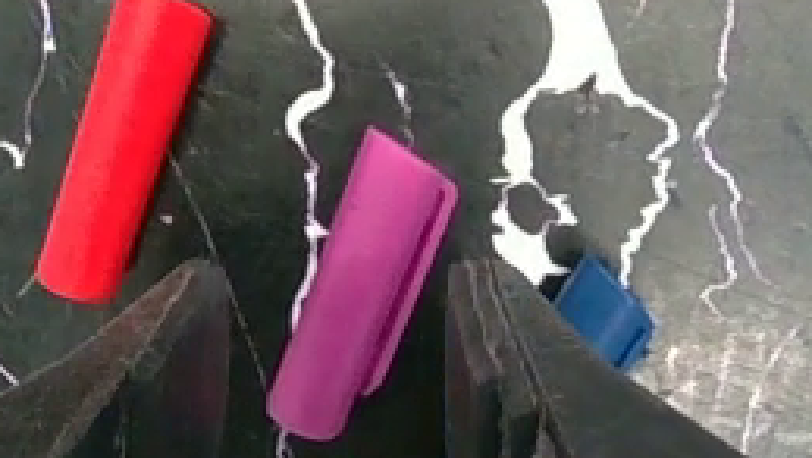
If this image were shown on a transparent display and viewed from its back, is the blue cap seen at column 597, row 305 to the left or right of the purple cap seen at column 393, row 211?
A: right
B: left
B: left

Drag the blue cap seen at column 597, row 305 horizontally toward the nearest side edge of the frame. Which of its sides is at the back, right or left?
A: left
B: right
A: left

